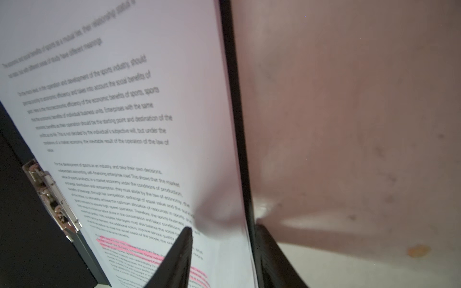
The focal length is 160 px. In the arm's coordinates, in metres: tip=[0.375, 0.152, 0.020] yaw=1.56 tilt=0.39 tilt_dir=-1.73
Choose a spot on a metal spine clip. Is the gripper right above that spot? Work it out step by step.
Metal spine clip: at (53, 200)
Where the gripper would land: (225, 225)
Error right in the image: about -0.202 m
Error up in the image: about -0.043 m (as if seen from straight overhead; perspective puts the point's pixel above the landing spot)
Image right, in the arm's axes = (cos(yaw), sin(yaw)) = (cos(1.56), sin(1.56)) = (0.011, 1.000)
Image up, in the arm's axes = (-sin(yaw), cos(yaw)) = (-1.000, 0.011)
Move = error right * image right + error up * image up = -0.202 * (0.011, 1.000) + (-0.043) * (-1.000, 0.011) = (0.041, -0.202) m
New position = tip + move = (0.375, 0.152) + (0.041, -0.202) = (0.416, -0.050) m
Length of the move = sqrt(0.041^2 + (-0.202)^2) = 0.206 m
Lined up (within 0.02 m)? 0.206 >= 0.02, so no
